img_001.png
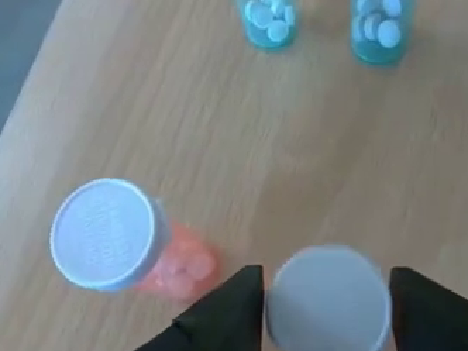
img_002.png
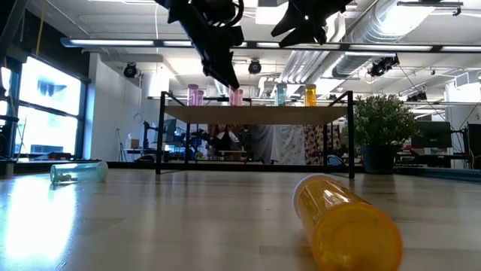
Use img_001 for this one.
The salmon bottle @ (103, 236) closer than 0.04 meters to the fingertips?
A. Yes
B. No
B. No
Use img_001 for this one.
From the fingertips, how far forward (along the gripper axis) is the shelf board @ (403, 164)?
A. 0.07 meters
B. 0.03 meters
A. 0.07 meters
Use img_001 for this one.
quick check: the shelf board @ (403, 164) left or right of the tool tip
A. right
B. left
A. right
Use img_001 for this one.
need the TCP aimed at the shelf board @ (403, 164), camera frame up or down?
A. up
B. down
A. up
